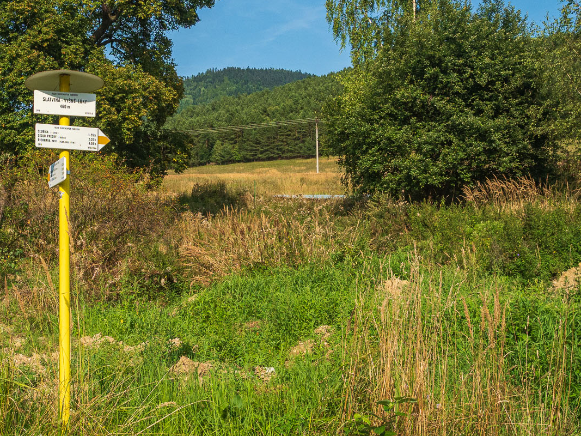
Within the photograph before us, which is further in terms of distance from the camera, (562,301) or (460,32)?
(460,32)

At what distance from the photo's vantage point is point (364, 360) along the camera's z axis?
14.0 ft

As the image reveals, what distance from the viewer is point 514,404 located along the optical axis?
151 inches

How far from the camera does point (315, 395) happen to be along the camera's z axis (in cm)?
420

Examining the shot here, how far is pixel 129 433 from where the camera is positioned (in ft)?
11.7

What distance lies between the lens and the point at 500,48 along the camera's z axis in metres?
16.4

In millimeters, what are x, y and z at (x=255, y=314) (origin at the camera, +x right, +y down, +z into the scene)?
(-476, 1251, 7164)

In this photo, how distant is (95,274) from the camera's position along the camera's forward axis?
27.9ft

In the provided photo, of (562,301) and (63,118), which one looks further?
(562,301)

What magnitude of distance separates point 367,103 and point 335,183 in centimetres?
1974

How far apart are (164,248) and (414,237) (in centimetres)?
626

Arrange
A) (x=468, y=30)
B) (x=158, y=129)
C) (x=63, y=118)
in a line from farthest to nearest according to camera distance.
(x=158, y=129), (x=468, y=30), (x=63, y=118)

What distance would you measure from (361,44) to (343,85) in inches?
81.9

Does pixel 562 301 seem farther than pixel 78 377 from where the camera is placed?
Yes

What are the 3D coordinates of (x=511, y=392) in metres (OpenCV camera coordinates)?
(1.53, 1.23, 4.15)

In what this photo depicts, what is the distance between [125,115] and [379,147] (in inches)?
333

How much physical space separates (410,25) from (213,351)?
609 inches

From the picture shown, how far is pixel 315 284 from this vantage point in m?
8.50

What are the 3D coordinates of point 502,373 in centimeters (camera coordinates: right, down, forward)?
(139, 103, 390)

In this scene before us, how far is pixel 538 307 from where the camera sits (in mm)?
6508

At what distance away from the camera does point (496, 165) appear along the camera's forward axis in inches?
638

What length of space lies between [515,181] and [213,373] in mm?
13789

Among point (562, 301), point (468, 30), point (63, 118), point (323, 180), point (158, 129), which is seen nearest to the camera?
point (63, 118)
